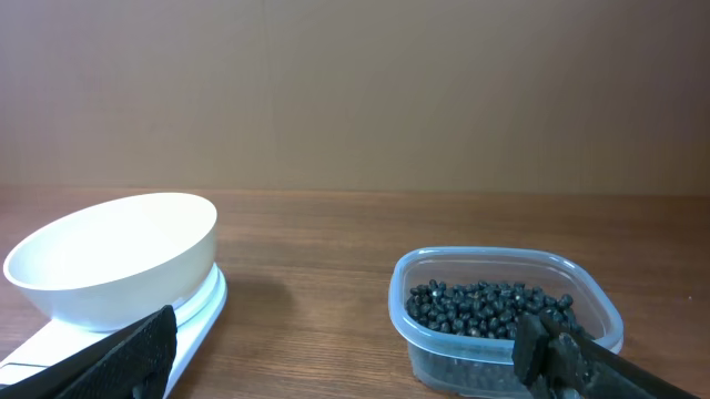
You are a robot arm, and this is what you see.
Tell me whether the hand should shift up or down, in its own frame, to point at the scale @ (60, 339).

Shift down.

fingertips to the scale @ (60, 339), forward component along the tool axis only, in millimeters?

Roughly 162 mm ahead of the tips.

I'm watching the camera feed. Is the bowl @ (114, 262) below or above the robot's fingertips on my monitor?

The bowl @ (114, 262) appears above the robot's fingertips in the picture.

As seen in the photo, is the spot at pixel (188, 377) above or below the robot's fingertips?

The spot at pixel (188, 377) appears below the robot's fingertips in the photo.

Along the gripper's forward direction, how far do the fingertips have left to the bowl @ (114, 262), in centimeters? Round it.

24 cm ahead.

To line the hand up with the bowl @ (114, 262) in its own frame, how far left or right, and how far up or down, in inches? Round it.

Move 10 in left and 6 in down.

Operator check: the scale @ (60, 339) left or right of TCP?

Left, no doubt.

